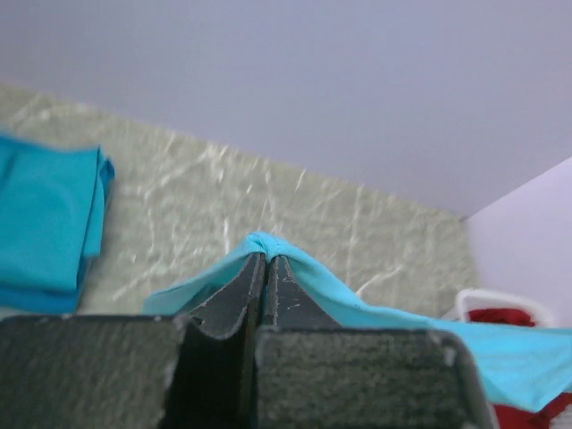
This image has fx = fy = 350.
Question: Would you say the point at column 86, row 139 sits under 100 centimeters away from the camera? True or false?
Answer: true

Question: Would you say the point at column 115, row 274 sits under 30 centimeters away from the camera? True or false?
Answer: false

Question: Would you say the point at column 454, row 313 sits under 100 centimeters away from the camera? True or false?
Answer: true

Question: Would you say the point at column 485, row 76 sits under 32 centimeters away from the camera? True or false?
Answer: false

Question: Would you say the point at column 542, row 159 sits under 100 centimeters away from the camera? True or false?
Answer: true

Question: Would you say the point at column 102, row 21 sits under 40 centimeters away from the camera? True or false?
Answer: false

